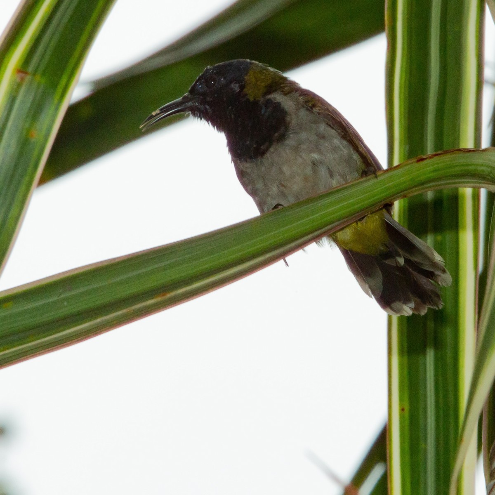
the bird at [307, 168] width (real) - 4.2 cm
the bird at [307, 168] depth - 28.1 cm
